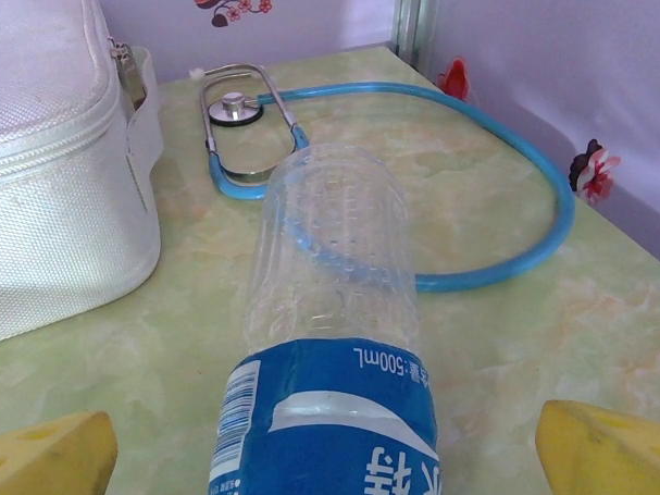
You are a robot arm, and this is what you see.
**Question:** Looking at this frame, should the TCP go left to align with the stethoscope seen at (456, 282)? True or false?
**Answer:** false

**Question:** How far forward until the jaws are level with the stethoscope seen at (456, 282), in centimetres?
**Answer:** Roughly 11.6 centimetres.

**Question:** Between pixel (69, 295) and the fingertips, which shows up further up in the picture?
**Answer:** Pixel (69, 295).

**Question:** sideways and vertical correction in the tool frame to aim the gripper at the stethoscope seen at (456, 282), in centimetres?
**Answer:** 6.7 centimetres right and 2.5 centimetres down.

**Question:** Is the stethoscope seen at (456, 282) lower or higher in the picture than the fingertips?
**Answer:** Higher.

